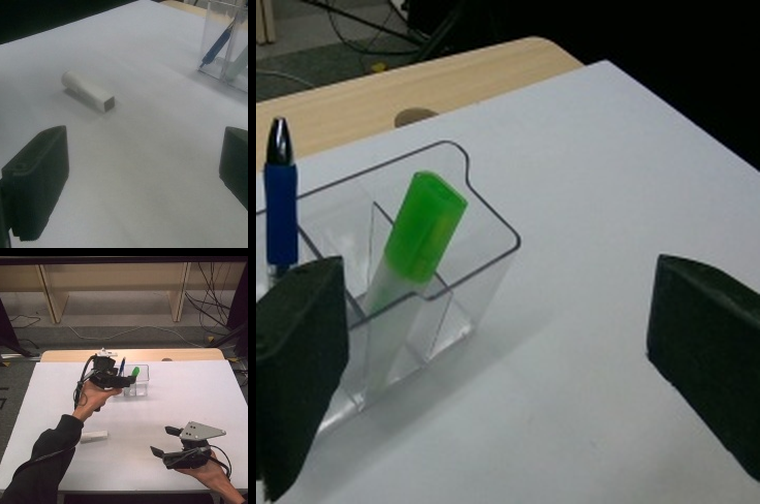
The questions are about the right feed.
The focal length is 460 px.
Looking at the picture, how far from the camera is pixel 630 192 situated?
0.397m

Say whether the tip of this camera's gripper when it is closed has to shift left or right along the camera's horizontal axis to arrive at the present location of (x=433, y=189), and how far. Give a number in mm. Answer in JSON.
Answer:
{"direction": "left", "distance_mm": 27}

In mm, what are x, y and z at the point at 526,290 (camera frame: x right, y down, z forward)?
(11, 26, 304)

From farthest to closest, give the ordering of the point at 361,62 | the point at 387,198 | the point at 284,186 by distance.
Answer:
the point at 361,62 → the point at 387,198 → the point at 284,186

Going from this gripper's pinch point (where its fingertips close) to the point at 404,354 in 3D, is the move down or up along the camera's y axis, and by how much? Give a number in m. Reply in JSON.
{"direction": "down", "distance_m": 0.039}

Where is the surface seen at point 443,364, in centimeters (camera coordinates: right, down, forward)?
(-3.7, 6.4, 25.7)

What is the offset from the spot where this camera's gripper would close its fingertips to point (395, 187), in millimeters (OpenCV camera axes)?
(-51, -38, 97)

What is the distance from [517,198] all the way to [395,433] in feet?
0.643

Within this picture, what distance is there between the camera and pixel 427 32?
1493 millimetres

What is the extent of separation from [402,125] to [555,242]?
0.179 meters

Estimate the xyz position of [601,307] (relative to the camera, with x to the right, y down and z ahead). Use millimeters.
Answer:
(62, 37, 313)

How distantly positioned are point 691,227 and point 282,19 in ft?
5.814

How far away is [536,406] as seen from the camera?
257mm

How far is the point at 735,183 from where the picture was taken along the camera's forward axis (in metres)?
0.446

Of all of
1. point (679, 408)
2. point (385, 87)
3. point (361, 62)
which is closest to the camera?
point (679, 408)

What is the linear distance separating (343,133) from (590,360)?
0.269 m

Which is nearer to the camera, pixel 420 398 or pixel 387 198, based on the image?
pixel 387 198

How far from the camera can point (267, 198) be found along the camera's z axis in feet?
0.510

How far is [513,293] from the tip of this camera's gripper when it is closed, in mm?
187

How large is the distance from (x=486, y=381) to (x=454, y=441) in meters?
0.038

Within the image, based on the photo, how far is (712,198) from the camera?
423 mm

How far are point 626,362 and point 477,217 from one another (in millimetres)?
144

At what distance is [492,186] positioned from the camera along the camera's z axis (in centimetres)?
35.6

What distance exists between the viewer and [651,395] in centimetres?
28.4

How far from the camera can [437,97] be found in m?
0.440

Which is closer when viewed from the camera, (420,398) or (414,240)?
(414,240)

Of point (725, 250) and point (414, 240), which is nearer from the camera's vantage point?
point (414, 240)
